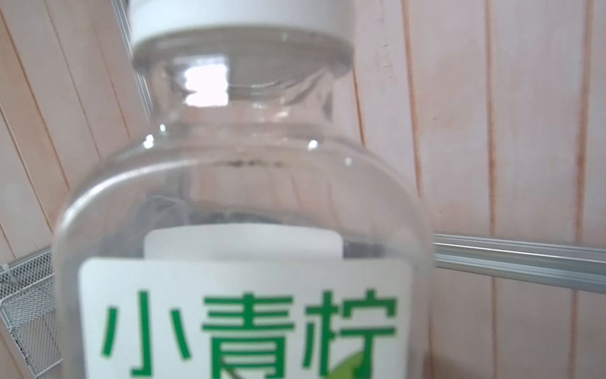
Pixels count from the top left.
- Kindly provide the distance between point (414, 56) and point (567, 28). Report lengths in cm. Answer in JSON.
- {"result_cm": 12.2}
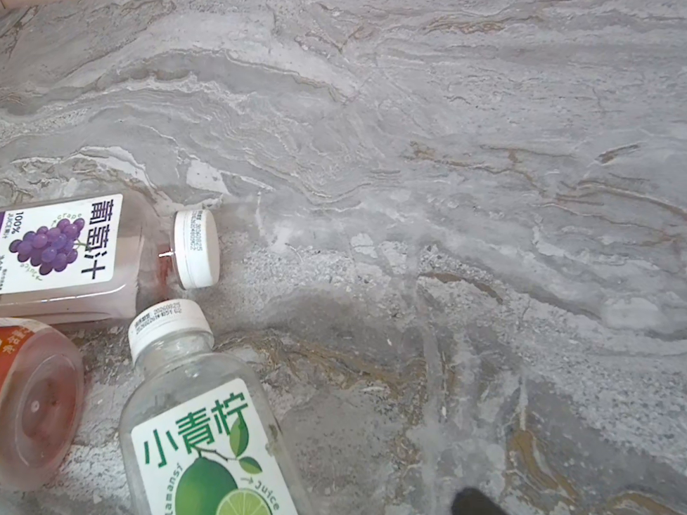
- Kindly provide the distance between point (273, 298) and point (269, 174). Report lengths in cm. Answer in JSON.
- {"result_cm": 8.2}
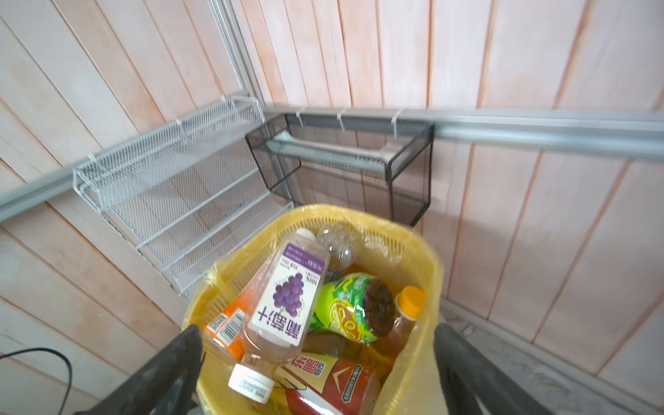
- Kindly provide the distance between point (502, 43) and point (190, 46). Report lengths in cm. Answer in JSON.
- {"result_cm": 54.5}
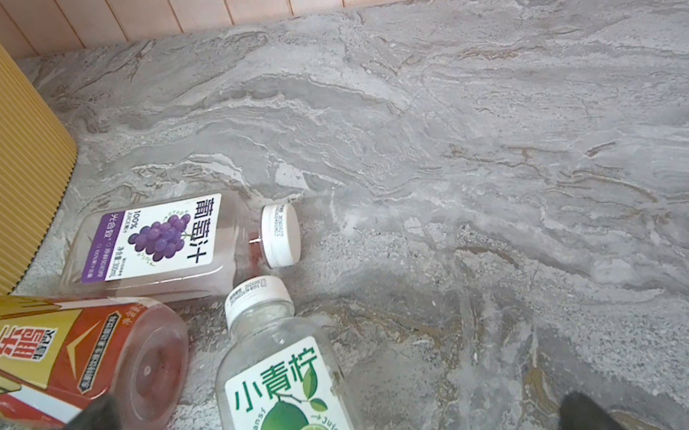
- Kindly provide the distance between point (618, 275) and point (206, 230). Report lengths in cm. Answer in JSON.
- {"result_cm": 25.9}
